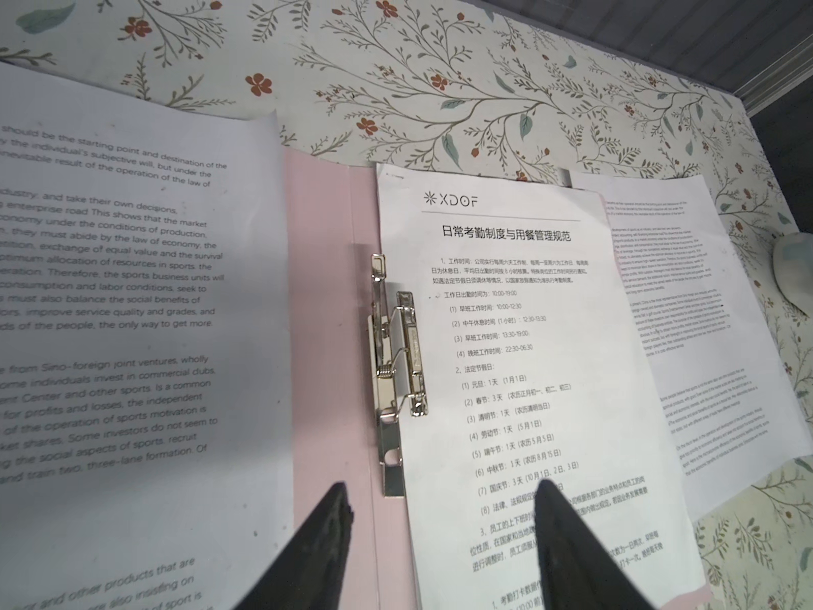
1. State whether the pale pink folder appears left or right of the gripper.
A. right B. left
B. left
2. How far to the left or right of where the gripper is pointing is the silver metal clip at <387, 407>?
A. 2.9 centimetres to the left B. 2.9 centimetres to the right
A. 2.9 centimetres to the left
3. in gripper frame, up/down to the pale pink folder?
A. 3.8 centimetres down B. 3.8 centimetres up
B. 3.8 centimetres up
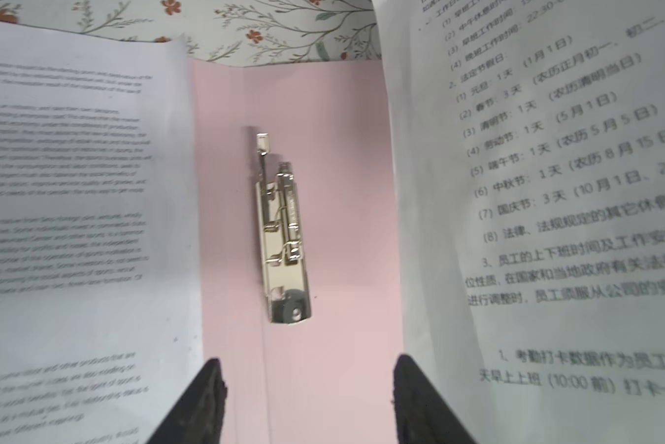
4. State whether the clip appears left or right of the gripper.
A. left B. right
A. left
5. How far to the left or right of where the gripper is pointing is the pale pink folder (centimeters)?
0.2 centimetres to the right.
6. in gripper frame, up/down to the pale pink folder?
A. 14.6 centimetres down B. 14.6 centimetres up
A. 14.6 centimetres down
